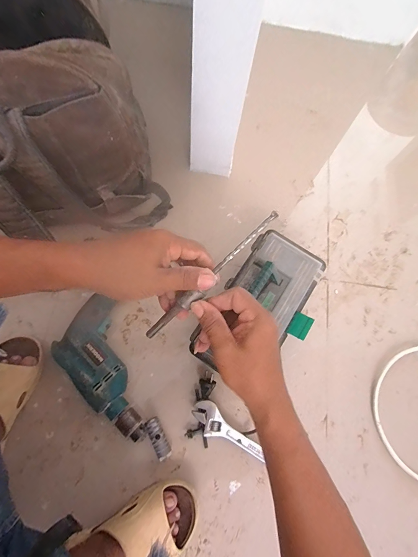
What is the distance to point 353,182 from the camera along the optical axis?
2.526ft

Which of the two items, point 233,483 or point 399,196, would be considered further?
point 399,196

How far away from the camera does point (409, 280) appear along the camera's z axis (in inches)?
27.22

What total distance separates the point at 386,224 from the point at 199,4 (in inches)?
24.25

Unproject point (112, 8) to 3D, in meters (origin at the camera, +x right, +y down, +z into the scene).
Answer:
(-0.286, -0.804, 0.873)

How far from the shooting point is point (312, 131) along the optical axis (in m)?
0.820

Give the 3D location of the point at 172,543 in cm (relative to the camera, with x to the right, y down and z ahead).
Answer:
(-6.0, 43.4, 48.1)

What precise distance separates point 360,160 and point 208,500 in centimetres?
87.4

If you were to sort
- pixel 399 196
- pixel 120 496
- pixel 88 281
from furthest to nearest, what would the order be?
1. pixel 399 196
2. pixel 120 496
3. pixel 88 281

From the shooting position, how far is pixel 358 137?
81.6 centimetres

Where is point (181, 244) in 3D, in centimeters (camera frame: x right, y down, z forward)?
(-2.7, -3.4, 29.1)

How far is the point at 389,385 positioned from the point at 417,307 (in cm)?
19.3

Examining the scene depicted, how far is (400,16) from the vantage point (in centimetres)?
89.5

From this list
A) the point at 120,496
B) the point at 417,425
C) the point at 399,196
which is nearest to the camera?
the point at 120,496

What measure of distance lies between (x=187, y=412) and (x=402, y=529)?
0.442 m

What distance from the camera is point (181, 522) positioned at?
19.59 inches

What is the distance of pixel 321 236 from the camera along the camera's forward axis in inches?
28.36

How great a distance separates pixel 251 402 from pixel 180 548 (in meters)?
0.398

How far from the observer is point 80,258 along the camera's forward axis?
254 mm

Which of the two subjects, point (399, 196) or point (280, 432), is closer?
point (280, 432)

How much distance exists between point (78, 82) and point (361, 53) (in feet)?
3.232

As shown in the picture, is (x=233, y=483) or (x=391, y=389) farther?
(x=391, y=389)

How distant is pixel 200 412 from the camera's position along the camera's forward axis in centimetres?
56.5
